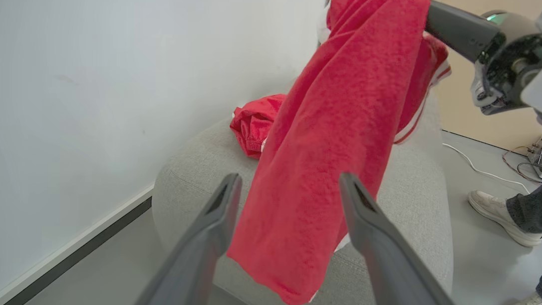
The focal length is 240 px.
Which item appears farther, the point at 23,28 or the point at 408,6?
the point at 23,28

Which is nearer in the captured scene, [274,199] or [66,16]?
[274,199]

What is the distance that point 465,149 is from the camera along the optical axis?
1271 millimetres

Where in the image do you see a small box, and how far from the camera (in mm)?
(538, 151), 1149 mm

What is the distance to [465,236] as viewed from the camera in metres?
0.796

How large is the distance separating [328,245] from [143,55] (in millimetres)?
629

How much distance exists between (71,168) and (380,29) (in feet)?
2.132

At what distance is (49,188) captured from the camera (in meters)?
0.514

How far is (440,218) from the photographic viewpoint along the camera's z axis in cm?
40.7

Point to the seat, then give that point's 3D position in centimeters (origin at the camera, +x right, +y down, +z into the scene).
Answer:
(413, 195), at (26.1, 7.9, 42.6)

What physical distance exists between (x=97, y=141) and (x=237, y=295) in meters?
0.468

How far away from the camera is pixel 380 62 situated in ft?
0.540

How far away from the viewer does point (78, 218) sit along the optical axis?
0.594 meters

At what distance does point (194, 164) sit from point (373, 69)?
0.380 metres

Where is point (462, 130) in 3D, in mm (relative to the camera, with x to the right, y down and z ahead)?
(1124, -131, 1350)

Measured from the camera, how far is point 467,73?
1197mm

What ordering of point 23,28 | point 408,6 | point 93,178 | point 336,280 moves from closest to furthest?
point 408,6 < point 336,280 < point 23,28 < point 93,178

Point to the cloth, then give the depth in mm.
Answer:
(334,120), 174 mm

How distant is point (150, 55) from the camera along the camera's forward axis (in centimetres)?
61.8

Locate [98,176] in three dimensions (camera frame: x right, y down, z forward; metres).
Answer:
(-0.422, 0.059, 0.604)
